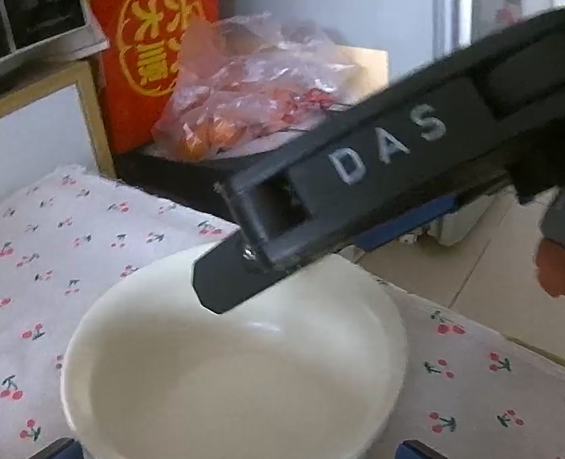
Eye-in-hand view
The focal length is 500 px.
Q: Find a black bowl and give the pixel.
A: No black bowl in view, so I can't say.
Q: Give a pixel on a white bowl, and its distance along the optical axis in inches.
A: 237,384, 7 inches
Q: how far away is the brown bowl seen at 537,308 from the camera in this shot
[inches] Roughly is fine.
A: I can't see the brown bowl here.
